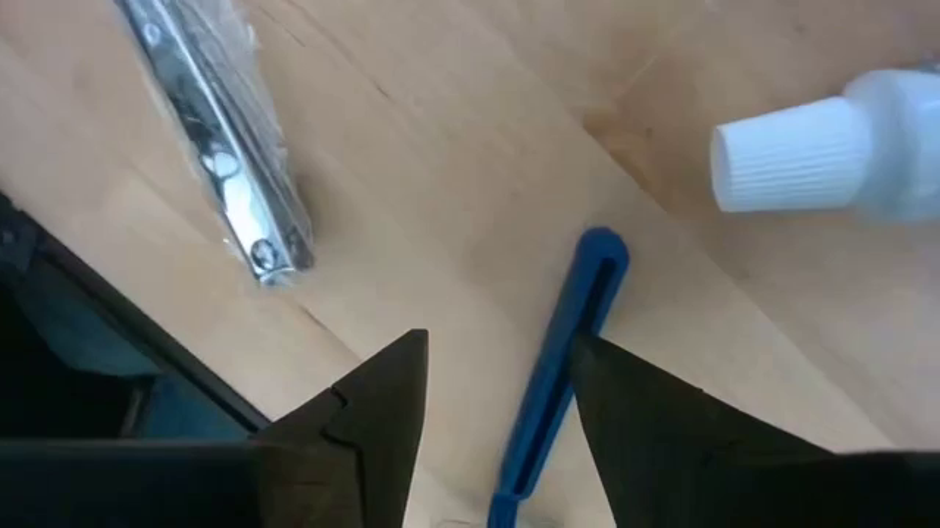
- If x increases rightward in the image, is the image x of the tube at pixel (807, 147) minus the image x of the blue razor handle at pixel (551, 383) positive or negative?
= positive
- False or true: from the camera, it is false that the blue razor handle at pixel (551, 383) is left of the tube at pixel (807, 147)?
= false
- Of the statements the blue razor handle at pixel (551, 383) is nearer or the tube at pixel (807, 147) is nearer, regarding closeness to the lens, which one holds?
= the tube is nearer
